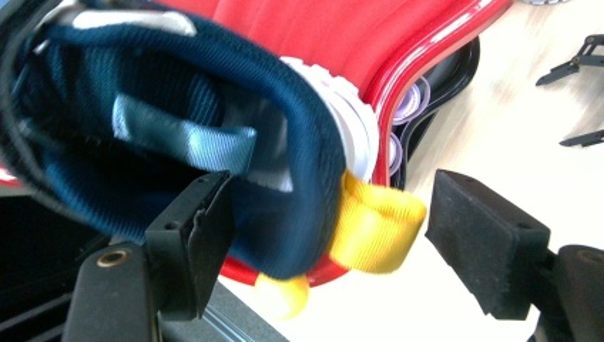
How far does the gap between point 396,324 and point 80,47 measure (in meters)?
0.525

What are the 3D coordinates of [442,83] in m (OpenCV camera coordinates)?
(0.161, -0.101, 0.354)

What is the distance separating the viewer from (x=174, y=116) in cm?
12.6

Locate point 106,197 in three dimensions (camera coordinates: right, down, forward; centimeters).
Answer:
(-6.3, 0.8, 9.9)

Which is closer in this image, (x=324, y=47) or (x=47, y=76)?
(x=47, y=76)

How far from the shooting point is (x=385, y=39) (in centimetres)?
17.2

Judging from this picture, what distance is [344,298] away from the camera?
0.513 meters

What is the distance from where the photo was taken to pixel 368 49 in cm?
17.3

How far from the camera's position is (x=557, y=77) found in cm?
37.8

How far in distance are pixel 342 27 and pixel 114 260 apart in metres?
0.156

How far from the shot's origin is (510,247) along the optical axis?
6.7 cm

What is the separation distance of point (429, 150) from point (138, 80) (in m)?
0.420

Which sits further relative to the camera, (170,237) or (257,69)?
(257,69)

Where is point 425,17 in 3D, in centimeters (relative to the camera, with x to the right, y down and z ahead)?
(6.7, -8.4, 16.9)

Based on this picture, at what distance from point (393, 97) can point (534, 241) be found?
0.124m

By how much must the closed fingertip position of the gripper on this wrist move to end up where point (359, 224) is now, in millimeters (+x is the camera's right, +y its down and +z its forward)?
(13, 14, 9)

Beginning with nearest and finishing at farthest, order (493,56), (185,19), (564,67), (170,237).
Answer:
1. (170,237)
2. (185,19)
3. (564,67)
4. (493,56)

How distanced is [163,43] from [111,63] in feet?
0.071

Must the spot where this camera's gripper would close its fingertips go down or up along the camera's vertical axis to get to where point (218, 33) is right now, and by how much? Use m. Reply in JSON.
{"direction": "up", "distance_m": 0.058}

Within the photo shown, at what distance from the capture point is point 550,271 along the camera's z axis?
6.6cm

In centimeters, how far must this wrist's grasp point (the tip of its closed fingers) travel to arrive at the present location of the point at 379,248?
3.3

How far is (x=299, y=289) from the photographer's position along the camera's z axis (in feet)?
0.538

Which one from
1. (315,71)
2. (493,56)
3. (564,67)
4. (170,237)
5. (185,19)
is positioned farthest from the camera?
(493,56)

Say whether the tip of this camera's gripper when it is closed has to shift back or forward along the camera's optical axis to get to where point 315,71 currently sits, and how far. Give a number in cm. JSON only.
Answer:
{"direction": "forward", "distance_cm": 5.2}

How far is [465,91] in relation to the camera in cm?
43.6

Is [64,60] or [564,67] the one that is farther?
[564,67]

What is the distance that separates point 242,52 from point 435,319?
49.5cm
